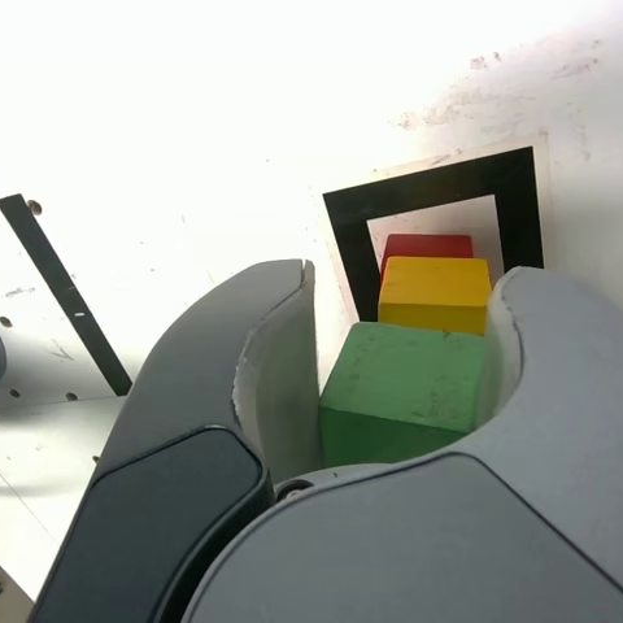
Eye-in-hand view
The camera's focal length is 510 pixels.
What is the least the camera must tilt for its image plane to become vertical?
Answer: ~56°
